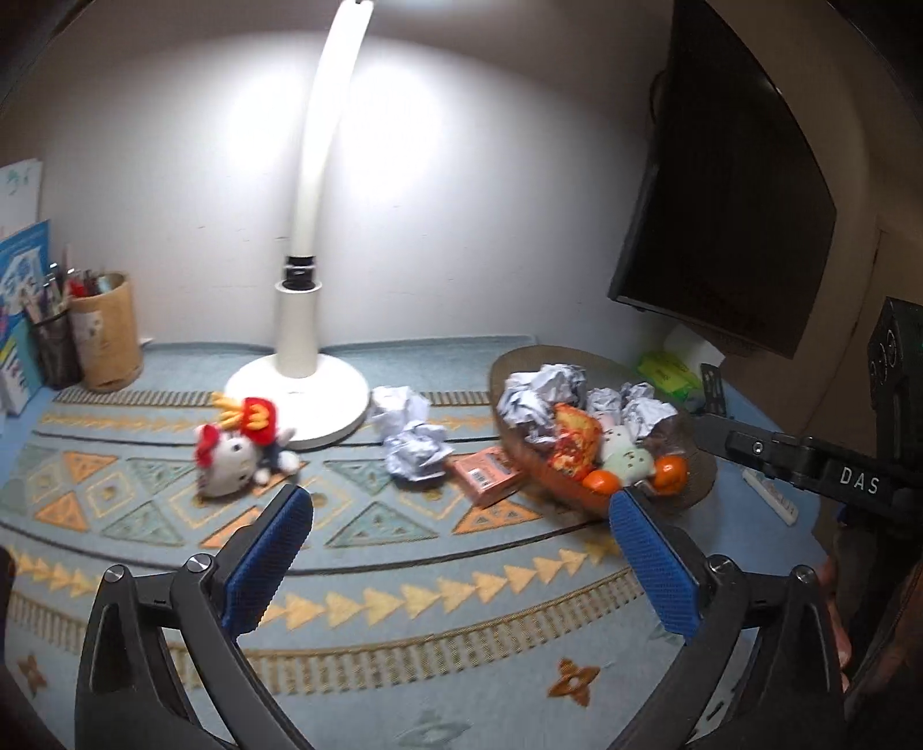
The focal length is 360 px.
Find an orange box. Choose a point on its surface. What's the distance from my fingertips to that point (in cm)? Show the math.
Where the fingertips would meet: at (457, 477), depth ≈ 13.1 cm
Orange box: at (488, 473), depth ≈ 30.7 cm
Ahead = object depth - fingertip depth = 30.7 - 13.1 = 17.6 cm
Right of the fingertips ≈ 2.7 cm
Down from the fingertips ≈ 4.4 cm
Total distance = √(ahead² + right² + down²) = √(17.6² + 2.7² + 4.4²) = 18.3 cm
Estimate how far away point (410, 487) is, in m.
0.30
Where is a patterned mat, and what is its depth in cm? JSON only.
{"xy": [404, 600], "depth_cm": 20.9}
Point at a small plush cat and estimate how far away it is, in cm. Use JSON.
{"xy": [231, 450], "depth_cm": 22.4}
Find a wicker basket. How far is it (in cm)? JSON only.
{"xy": [701, 462], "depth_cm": 31.2}
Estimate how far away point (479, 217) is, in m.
0.41
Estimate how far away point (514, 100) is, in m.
0.33
